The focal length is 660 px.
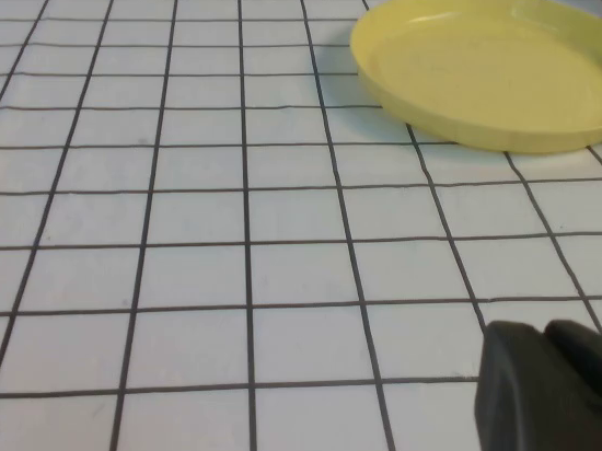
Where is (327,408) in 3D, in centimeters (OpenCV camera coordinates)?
(1.0, 7.0, 25.1)

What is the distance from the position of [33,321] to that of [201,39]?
26.4 centimetres

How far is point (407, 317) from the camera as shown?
286 millimetres

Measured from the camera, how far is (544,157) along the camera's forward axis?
37.6cm

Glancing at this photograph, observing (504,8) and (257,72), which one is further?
(504,8)

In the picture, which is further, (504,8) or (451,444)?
(504,8)

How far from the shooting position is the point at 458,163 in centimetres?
37.1

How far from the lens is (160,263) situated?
0.305 m

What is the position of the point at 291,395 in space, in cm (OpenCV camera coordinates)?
(-0.4, 6.6, 25.5)

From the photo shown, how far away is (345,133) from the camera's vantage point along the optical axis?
391 millimetres

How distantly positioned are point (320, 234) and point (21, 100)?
211 mm

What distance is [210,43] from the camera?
0.468 meters

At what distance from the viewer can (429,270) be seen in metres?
0.308

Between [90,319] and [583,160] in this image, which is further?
[583,160]

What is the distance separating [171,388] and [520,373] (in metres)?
0.187

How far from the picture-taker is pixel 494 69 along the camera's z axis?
0.444 m

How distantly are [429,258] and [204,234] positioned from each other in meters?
0.109

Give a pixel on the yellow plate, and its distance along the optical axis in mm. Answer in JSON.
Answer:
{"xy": [495, 69], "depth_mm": 444}
